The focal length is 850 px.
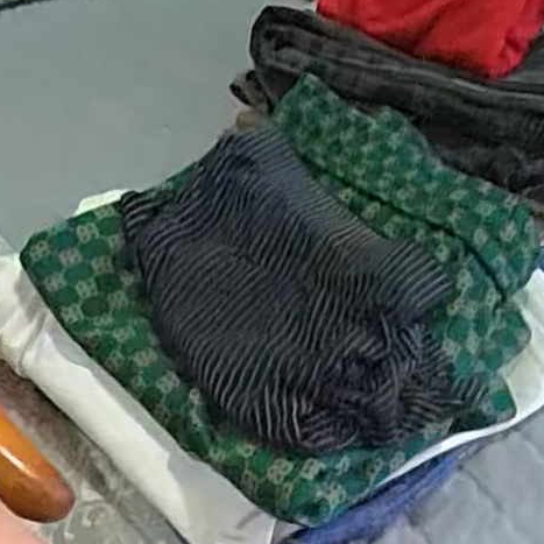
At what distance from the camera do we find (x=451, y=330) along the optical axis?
480 millimetres

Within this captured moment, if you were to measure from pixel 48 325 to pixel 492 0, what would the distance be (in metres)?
0.399

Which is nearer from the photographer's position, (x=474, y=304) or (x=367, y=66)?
(x=474, y=304)

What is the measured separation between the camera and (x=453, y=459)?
49.2cm

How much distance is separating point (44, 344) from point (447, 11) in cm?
39.6

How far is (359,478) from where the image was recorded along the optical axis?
0.424 meters

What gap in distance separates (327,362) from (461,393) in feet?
0.232

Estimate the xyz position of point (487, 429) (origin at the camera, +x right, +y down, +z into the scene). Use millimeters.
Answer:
(129, 95, 503)

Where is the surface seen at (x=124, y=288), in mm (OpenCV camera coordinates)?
(-92, 11, 527)

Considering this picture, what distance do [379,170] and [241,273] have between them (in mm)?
115

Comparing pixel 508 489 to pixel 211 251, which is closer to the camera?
pixel 508 489

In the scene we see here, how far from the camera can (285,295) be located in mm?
502

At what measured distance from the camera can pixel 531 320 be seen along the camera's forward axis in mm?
533

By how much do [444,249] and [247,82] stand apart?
0.319m

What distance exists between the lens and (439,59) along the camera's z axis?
0.689 meters

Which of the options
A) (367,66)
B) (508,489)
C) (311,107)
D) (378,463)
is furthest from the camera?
(367,66)

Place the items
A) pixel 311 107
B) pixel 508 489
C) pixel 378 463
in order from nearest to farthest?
pixel 378 463 → pixel 508 489 → pixel 311 107

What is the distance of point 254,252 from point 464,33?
0.906ft

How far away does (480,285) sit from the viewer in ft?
1.627

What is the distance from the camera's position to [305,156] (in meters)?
0.575

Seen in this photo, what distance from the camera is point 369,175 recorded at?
1.825ft

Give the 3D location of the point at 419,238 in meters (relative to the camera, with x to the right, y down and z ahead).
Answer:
(0.088, -0.018, 0.511)

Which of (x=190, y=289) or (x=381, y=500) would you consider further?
(x=190, y=289)
